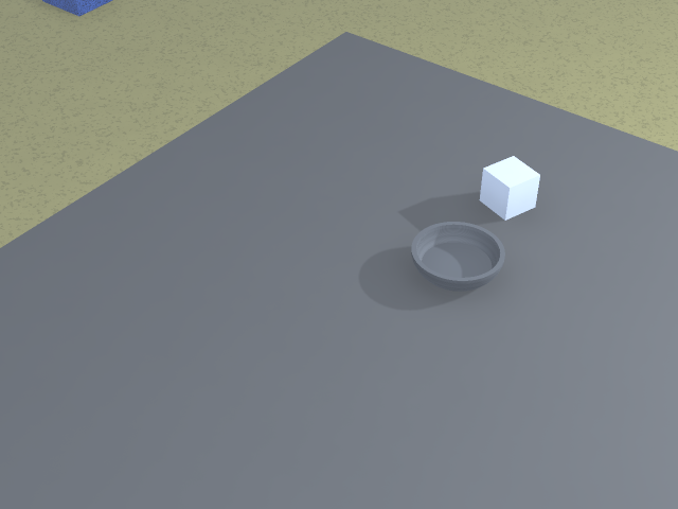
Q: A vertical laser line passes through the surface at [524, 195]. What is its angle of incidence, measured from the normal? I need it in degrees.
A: 90°.
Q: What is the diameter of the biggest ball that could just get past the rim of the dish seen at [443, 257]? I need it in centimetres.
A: 7.1cm.
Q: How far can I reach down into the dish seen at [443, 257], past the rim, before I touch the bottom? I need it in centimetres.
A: 1.5cm.
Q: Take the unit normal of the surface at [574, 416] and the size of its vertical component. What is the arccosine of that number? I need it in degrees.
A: 0°.
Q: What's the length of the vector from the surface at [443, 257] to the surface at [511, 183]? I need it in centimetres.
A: 9.6cm.
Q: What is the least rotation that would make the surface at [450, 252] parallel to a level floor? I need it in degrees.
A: 0°.
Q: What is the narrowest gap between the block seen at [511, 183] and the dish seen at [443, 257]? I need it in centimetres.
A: 4.5cm.
